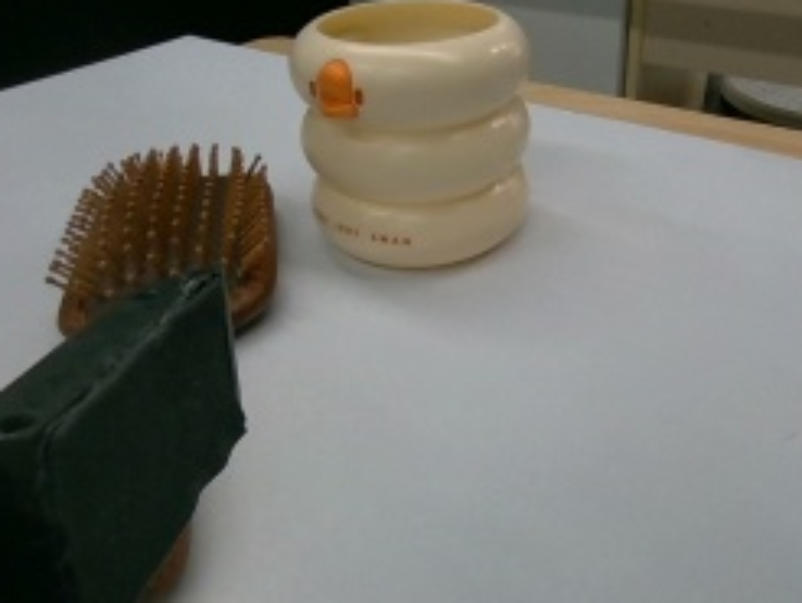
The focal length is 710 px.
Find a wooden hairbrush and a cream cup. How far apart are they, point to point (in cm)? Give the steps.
Wooden hairbrush: pixel (174, 216), depth ≈ 29.0 cm
Cream cup: pixel (409, 63), depth ≈ 26.5 cm
Offset in the image plane ≈ 11.4 cm
Depth offset = 29.0 − 26.5 = 2.5 cm
Straight-line distance = √(offset in the image plane² + depth offset²) = √(11.4² + 2.5²) = 11.7 cm
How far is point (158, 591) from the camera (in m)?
0.185
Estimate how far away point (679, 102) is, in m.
1.881
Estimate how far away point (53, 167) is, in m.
0.419
